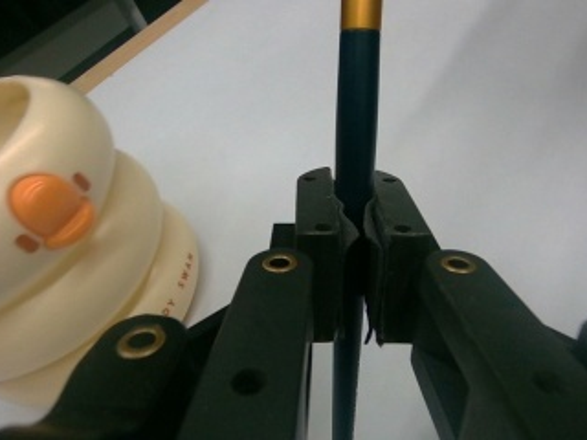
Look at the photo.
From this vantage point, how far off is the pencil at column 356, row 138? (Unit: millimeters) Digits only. 84
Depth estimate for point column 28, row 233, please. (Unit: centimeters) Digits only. 11.1
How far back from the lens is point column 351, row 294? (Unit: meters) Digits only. 0.092
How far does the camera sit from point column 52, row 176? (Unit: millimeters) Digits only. 114
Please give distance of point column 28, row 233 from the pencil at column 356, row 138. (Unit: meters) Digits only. 0.091
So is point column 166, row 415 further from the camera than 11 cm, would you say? No.
